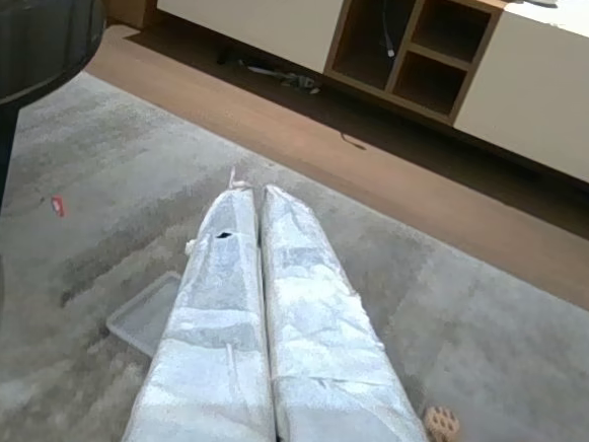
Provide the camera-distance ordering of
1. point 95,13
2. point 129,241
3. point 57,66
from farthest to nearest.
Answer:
1. point 129,241
2. point 95,13
3. point 57,66

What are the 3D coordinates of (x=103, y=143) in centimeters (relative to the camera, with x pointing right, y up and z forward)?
(-44.0, 17.7, 146.4)

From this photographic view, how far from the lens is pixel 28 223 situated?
45.68 inches

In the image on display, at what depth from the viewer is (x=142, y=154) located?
1464 mm

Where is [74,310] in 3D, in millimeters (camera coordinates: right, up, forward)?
(-356, -145, 1014)

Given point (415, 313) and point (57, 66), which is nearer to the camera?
point (57, 66)

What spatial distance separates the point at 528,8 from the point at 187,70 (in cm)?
90.6

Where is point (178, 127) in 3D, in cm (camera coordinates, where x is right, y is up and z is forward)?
(-29.3, 23.2, 162.0)

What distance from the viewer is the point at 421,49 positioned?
1700 mm

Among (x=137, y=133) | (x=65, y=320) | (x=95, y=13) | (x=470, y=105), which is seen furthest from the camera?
(x=470, y=105)

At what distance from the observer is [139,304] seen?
1.062m

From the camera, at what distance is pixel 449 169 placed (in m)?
1.795

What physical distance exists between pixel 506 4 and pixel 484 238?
555mm

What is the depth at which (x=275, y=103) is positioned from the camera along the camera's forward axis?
187.6 cm

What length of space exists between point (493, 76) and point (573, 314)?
60.3 centimetres

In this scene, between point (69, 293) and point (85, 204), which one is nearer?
point (69, 293)

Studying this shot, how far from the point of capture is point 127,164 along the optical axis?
55.72 inches

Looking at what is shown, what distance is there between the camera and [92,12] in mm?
906

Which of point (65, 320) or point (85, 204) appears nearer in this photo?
point (65, 320)

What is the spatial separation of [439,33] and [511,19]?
0.194m

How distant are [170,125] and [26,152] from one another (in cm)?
38.7

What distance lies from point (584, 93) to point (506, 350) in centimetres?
68.7

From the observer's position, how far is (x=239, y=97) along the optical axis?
186.0cm
